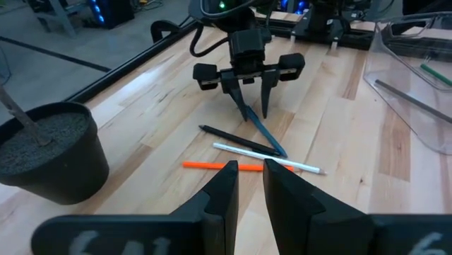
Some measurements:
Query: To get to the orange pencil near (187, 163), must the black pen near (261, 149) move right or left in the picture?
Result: Left
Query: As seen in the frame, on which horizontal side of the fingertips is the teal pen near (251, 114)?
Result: Right
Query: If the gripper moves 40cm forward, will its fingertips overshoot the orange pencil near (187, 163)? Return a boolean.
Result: True
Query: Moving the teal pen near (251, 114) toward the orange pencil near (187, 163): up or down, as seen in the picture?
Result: Down
